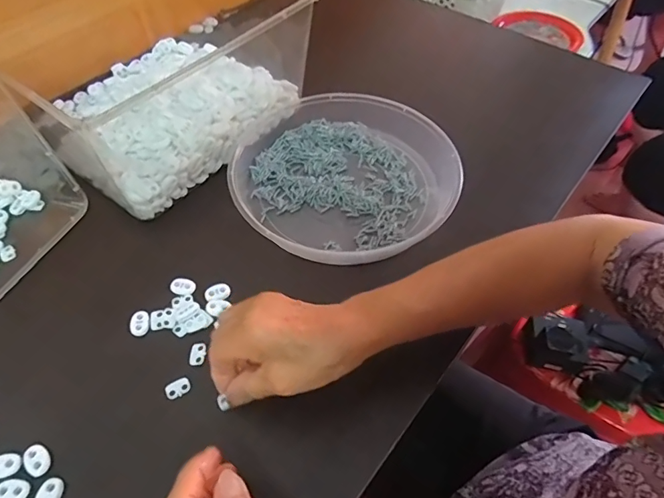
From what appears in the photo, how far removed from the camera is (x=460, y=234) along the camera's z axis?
984 mm

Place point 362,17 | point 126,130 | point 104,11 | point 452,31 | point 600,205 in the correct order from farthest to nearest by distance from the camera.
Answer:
1. point 600,205
2. point 362,17
3. point 452,31
4. point 104,11
5. point 126,130

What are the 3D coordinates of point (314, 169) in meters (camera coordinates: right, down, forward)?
(-0.020, -0.089, 0.507)

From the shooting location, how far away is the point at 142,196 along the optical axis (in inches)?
17.30

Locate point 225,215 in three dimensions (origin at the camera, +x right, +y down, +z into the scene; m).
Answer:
(-0.112, -0.035, 0.470)

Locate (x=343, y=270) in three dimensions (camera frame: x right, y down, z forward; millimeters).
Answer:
(11, 20, 435)

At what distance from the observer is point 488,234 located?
96.3cm

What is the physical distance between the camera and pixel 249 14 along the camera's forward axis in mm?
783

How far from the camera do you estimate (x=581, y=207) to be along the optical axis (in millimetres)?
1447

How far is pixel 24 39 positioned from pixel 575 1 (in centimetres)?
104.8

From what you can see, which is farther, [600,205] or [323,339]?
[600,205]

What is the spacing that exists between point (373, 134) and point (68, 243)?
0.36 m

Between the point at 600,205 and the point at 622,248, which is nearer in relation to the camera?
the point at 622,248

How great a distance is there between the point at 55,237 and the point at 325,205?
10.81 inches

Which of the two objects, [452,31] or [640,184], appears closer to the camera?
[452,31]

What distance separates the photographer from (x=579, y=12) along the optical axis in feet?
3.35

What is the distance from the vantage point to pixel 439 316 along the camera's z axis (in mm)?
316

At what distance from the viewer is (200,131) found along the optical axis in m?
0.47

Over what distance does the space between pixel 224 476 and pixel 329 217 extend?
270mm

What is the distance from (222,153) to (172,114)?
6.7 cm

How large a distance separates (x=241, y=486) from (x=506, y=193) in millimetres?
779

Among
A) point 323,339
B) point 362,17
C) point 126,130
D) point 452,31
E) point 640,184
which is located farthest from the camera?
point 640,184

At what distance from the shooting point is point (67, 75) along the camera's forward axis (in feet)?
2.02
